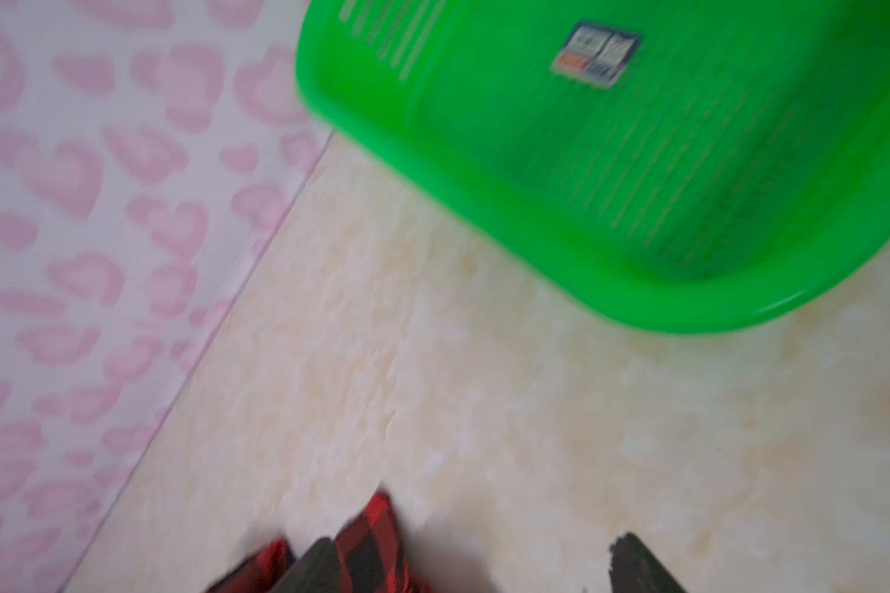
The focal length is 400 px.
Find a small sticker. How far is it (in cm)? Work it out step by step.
Pixel: (595, 55)
Edge pixels: (586, 82), (605, 26)
Size in the image = sqrt((605 - 586)^2 + (82 - 26)^2) = 59 px
Actual size ≈ 3.9 cm
Distance = focal length * actual size / size in the image = 400 * 3.9 / 59 = 26.4 cm
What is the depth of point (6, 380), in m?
0.43
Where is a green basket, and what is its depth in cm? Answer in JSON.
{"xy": [698, 192], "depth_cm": 22.7}
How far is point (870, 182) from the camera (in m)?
0.12
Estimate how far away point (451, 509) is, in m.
0.28
